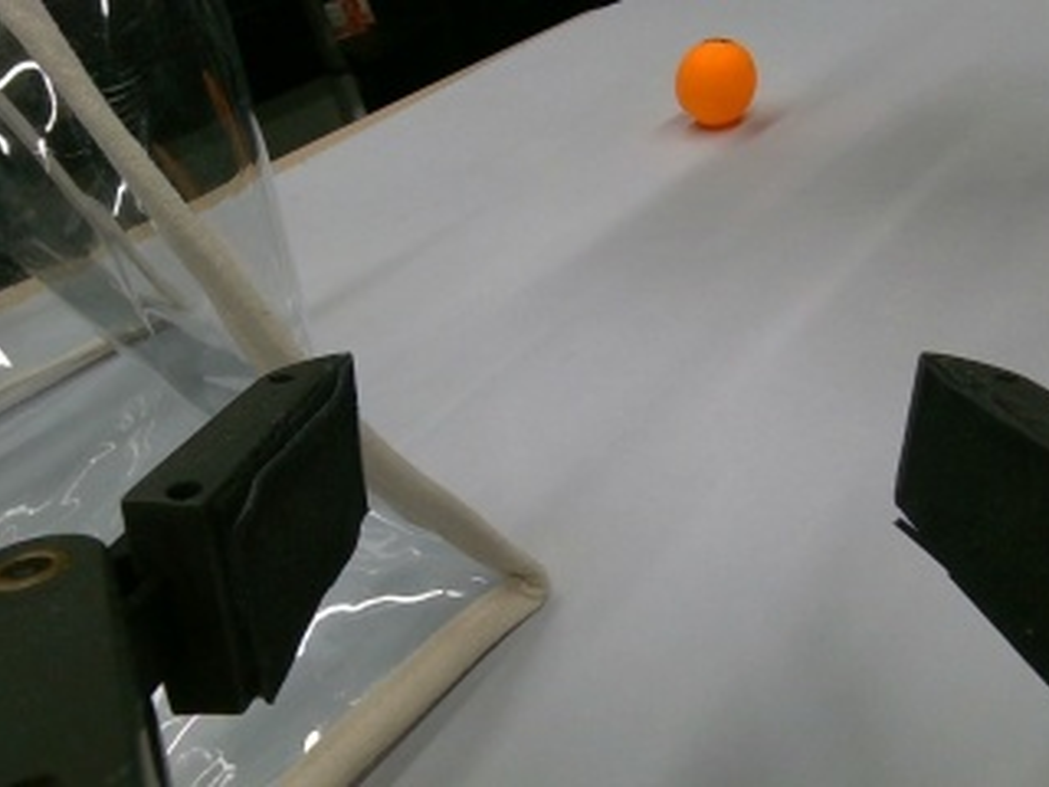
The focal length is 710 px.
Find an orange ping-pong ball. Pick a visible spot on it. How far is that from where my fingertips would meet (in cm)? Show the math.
Where the fingertips would meet: at (647, 406), depth ≈ 11.2 cm
Orange ping-pong ball: at (716, 73), depth ≈ 34.1 cm
Forward = object depth − fingertip depth = 34.1 − 11.2 = 22.9 cm
Right of the fingertips ≈ 5.4 cm
Down from the fingertips ≈ -15.6 cm
Straight-line distance = √(forward² + right² + down²) = √(22.9² + 5.4² + (-15.6)²) = 28.2 cm
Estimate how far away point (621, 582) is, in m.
0.170
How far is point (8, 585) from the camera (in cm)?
6.2
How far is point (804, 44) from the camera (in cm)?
45.1
